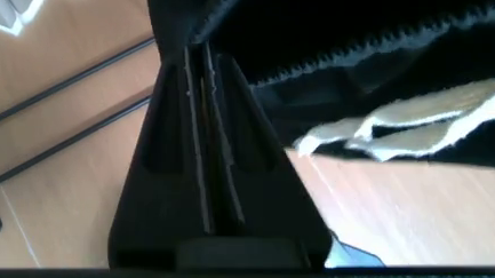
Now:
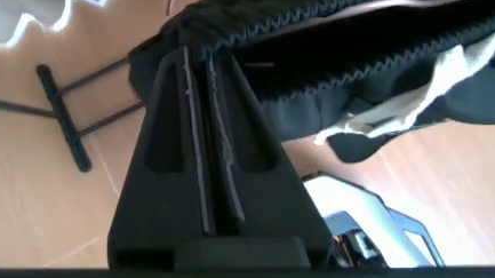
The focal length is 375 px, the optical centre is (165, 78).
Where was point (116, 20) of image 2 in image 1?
[32, 49]
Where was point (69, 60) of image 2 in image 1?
out of view
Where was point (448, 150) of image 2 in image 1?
[391, 174]
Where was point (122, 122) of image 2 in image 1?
[41, 169]
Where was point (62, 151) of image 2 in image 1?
out of view
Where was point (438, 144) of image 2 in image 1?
[380, 169]
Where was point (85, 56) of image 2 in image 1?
out of view
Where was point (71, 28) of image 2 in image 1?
out of view
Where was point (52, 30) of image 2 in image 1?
out of view
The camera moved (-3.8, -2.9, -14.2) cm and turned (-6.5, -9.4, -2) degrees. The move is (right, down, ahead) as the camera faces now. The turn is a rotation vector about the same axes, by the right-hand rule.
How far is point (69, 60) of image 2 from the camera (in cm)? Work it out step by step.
Match in image 1: out of view, so can't triangulate
Estimated depth ≈ 138.5 cm
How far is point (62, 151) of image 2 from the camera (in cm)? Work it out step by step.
Match in image 1: out of view, so can't triangulate
Estimated depth ≈ 132.6 cm
